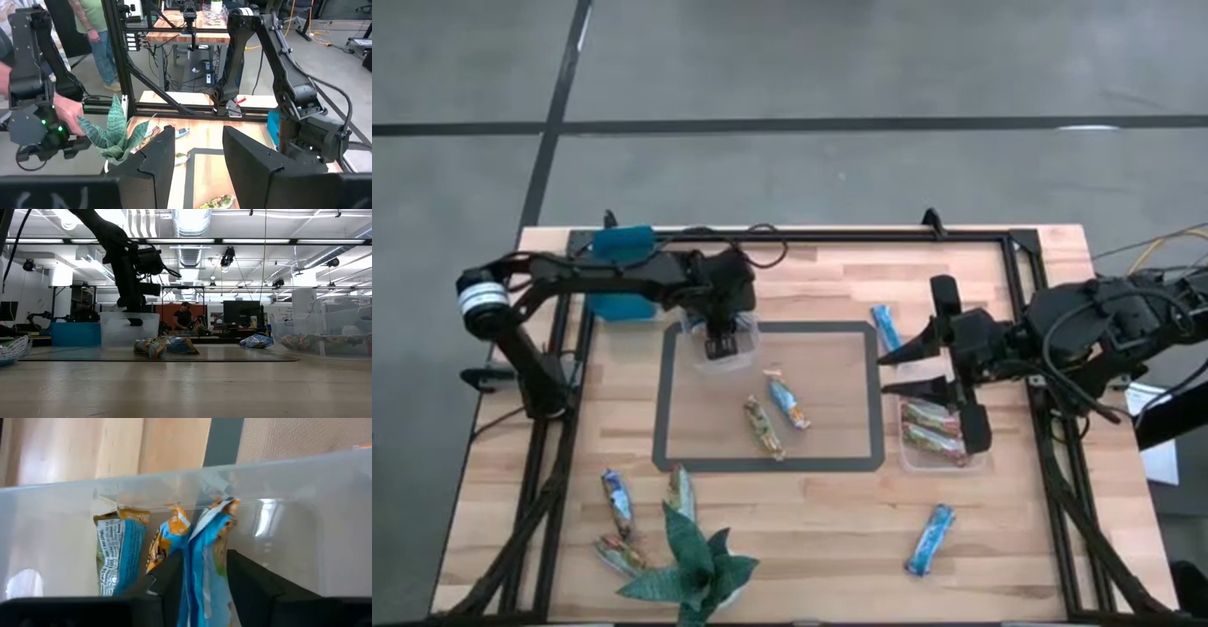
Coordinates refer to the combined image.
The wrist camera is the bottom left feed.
Q: Is the blue wrapper at 200,569 or the spot at pixel 206,429 the nearer one?
A: the blue wrapper at 200,569
Q: What's the 3D distance the spot at pixel 299,609 to the blue wrapper at 200,569? Answer in m.
A: 0.063 m
Q: the spot at pixel 224,586 further than 0.2 m from cam
(yes/no)
A: no
Q: Next: the spot at pixel 299,609 or the spot at pixel 282,431, which is closer to the camera?
A: the spot at pixel 299,609
Q: Depth reading at the spot at pixel 201,438? Answer in m.
A: 0.147 m
